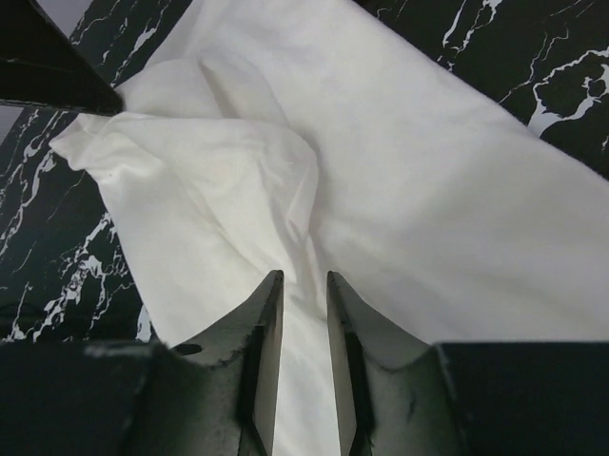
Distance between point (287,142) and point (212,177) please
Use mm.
47 mm.
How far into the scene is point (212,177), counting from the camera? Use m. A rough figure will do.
0.21 m.
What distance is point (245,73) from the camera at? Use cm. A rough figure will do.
24 cm.
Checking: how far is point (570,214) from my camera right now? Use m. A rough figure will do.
0.15 m.
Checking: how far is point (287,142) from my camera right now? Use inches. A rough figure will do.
8 in.
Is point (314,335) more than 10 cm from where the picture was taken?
Yes.
